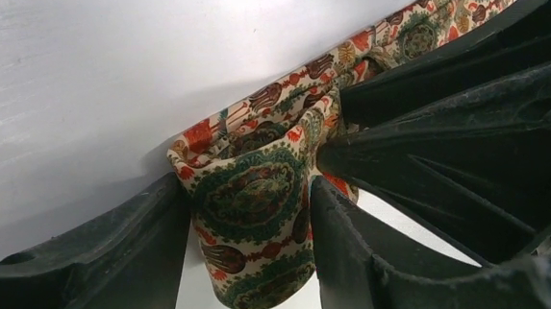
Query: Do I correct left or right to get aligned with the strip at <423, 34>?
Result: To line up with the strip at <423, 34>, the gripper must shift right.
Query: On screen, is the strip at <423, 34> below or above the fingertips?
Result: The strip at <423, 34> appears above the fingertips in the image.
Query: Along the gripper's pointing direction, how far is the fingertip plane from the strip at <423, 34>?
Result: The axial distance from the jaws to the strip at <423, 34> is 11.3 centimetres.
